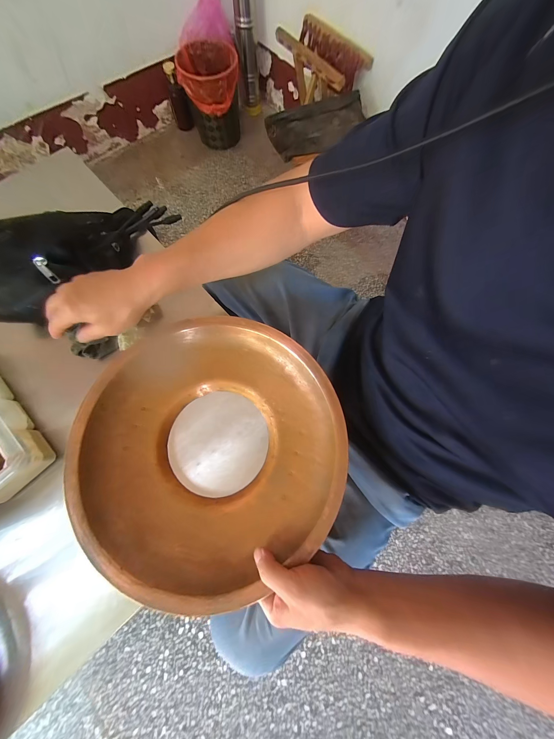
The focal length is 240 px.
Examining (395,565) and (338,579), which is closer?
(338,579)

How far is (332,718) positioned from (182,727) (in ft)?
1.235

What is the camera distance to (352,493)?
0.385 metres

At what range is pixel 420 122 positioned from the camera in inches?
7.59

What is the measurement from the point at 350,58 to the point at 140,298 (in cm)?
114.5

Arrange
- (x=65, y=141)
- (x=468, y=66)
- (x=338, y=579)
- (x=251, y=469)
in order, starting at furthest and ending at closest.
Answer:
(x=65, y=141) → (x=251, y=469) → (x=338, y=579) → (x=468, y=66)

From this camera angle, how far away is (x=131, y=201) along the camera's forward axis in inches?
41.47

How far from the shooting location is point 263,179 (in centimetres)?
109.8

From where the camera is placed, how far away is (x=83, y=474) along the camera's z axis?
0.991ft

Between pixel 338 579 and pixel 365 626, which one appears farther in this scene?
pixel 338 579

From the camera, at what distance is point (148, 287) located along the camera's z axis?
293 millimetres

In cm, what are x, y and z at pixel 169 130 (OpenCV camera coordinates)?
(-51.3, -114.5, 114.0)

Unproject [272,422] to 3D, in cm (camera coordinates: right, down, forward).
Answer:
(-0.6, 7.8, 34.9)

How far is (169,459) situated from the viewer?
34.2cm

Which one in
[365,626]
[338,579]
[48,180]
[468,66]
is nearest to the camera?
[468,66]

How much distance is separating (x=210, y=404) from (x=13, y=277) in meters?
0.326

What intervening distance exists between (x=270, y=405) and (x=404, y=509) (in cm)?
26.8

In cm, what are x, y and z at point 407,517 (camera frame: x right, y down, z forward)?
(20.8, 23.7, 38.0)

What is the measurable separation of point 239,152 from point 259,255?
1.189 meters

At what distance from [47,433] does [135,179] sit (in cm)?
140.7

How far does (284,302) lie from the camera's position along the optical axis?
1.477ft

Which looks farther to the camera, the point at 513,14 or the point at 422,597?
the point at 422,597

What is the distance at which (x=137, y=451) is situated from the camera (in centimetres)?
33.4
